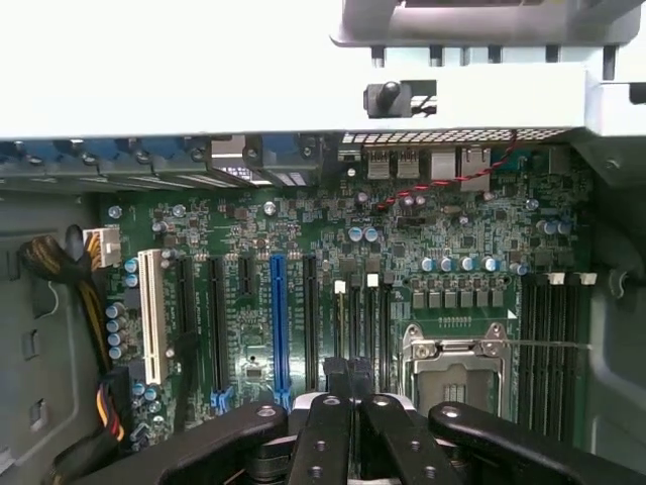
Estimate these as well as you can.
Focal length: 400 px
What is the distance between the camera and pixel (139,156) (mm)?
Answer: 146
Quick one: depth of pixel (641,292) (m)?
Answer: 0.231
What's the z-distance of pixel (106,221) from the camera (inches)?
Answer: 10.2
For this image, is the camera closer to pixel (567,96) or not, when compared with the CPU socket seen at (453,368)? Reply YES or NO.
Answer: YES
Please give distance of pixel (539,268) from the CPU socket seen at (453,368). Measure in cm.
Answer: 8.8
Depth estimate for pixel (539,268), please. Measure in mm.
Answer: 263
